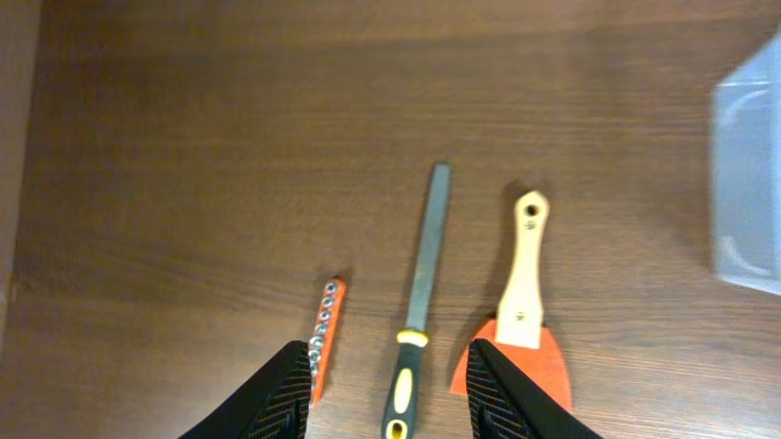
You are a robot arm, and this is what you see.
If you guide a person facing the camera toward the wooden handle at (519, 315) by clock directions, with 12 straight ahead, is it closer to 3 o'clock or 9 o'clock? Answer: 9 o'clock
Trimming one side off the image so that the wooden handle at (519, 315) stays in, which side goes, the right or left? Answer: left
